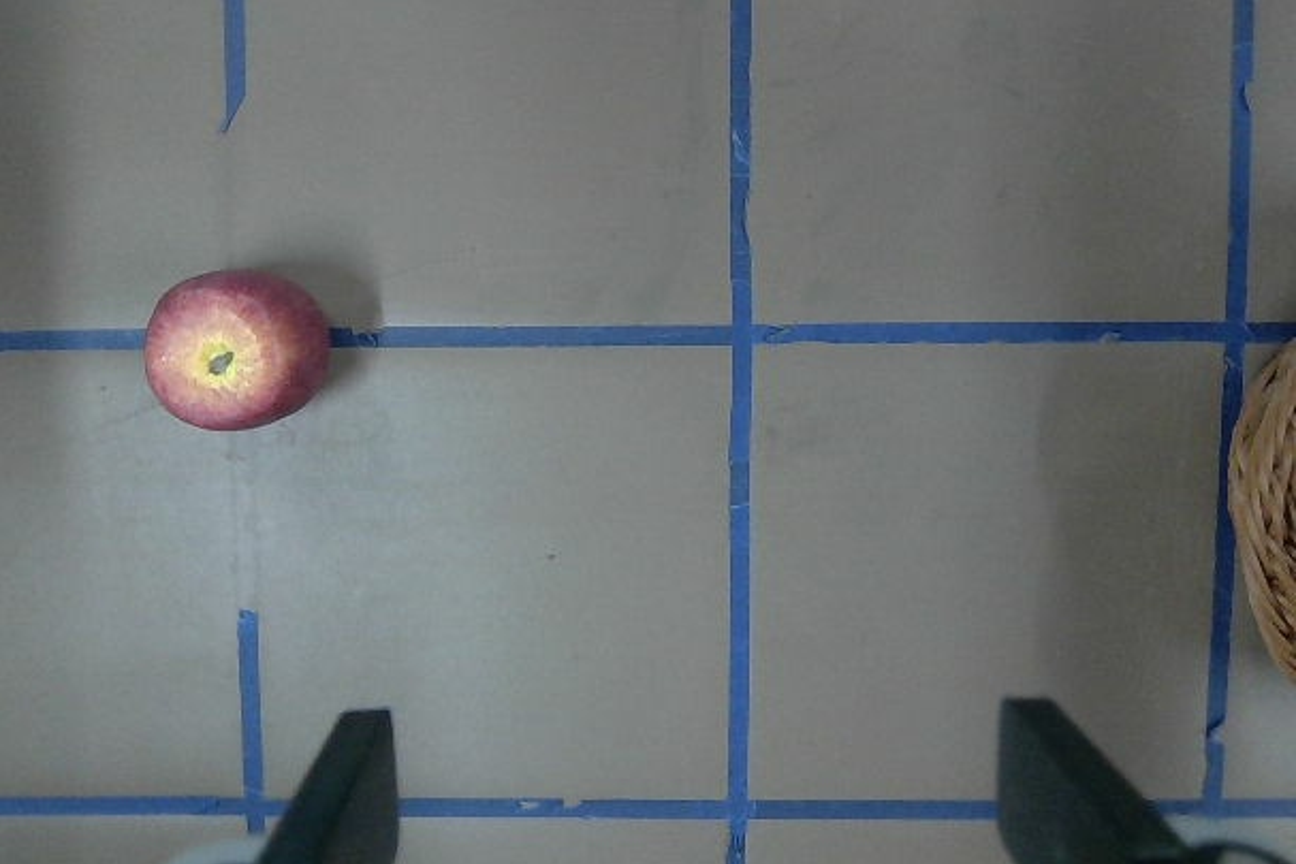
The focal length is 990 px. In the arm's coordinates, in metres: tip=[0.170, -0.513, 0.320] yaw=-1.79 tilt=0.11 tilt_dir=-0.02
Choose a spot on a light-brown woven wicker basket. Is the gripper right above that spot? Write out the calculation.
Light-brown woven wicker basket: at (1265, 434)
Where the gripper would land: (659, 482)
Gap right in the image ~ 0.252 m
Gap up in the image ~ 0.022 m
Image right, in the arm's axes = (cos(yaw), sin(yaw)) = (cos(-1.79), sin(-1.79)) = (-0.217, -0.976)
Image up, in the arm's axes = (-sin(yaw), cos(yaw)) = (0.976, -0.217)
Move = gap right * image right + gap up * image up = 0.252 * (-0.217, -0.976) + 0.022 * (0.976, -0.217) = (-0.033, -0.251) m
Goal = tip + move = (0.170, -0.513) + (-0.033, -0.251) = (0.137, -0.764) m
Length of the move = sqrt((-0.033)**2 + (-0.251)**2) = 0.253 m
Lined up (within 0.02 m)? 0.253 >= 0.02, so no
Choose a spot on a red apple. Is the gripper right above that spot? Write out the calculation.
Red apple: at (235, 348)
Where the gripper would land: (659, 482)
Gap right in the image ~ -0.179 m
Gap up in the image ~ 0.069 m
Image right, in the arm's axes = (cos(yaw), sin(yaw)) = (cos(-1.79), sin(-1.79)) = (-0.217, -0.976)
Image up, in the arm's axes = (-sin(yaw), cos(yaw)) = (0.976, -0.217)
Move = gap right * image right + gap up * image up = -0.179 * (-0.217, -0.976) + 0.069 * (0.976, -0.217) = (0.106, 0.160) m
Goal = tip + move = (0.170, -0.513) + (0.106, 0.160) = (0.276, -0.353) m
Length of the move = sqrt(0.106**2 + 0.160**2) = 0.192 m
Lined up (within 0.02 m)? 0.192 >= 0.02, so no
